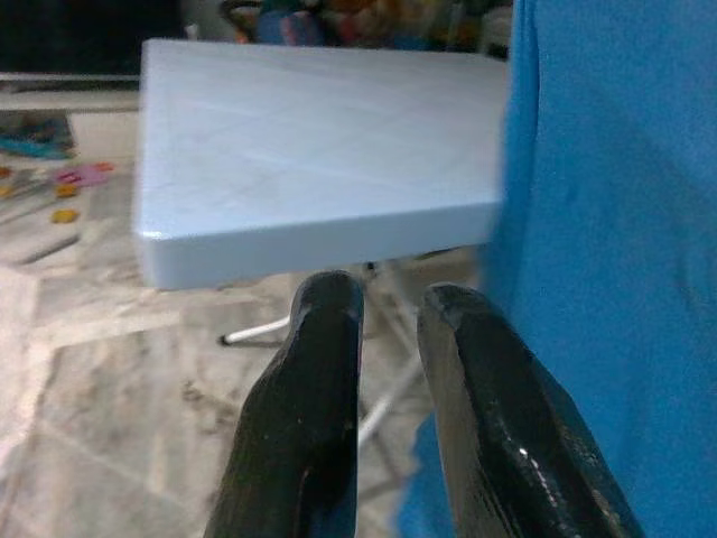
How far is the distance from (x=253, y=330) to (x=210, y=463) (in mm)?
352

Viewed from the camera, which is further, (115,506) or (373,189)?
(115,506)

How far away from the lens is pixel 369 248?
36.1 centimetres

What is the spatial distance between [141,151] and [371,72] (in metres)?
0.528

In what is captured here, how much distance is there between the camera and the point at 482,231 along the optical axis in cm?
39.3

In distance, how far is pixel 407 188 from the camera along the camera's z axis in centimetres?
39.3

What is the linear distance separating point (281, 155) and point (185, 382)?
81.8 cm

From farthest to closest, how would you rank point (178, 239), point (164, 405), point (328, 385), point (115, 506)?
point (164, 405), point (115, 506), point (178, 239), point (328, 385)

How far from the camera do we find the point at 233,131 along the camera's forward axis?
480mm

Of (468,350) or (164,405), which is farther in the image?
(164,405)

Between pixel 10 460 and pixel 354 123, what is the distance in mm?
943

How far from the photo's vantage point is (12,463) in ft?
2.891

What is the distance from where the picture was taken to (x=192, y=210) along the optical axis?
0.334 metres

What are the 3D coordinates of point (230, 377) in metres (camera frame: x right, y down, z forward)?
(-0.320, 0.269, 1.102)

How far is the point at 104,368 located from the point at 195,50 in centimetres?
75.5

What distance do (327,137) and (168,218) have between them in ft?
0.728

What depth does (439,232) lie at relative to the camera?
37.8 cm

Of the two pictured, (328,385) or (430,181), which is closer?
(328,385)

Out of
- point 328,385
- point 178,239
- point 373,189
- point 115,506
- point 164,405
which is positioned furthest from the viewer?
point 164,405

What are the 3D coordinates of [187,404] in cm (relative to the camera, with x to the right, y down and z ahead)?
(-39.5, 31.2, 102.4)

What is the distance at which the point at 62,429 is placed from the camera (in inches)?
37.20

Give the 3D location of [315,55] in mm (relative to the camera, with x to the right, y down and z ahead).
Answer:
(-94, -429, 917)

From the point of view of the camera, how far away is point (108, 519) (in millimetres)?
818
